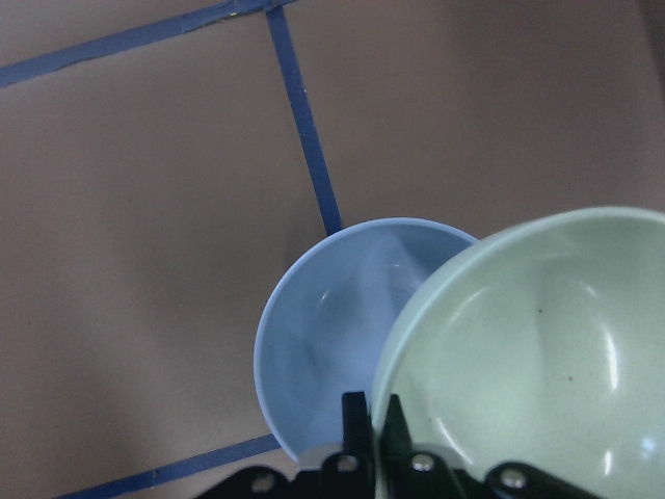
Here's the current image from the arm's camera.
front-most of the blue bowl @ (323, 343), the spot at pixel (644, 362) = spot at pixel (644, 362)
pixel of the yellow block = yellow block not found
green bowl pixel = (540, 343)
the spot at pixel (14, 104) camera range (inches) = 10.3
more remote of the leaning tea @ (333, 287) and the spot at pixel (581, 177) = no leaning tea visible
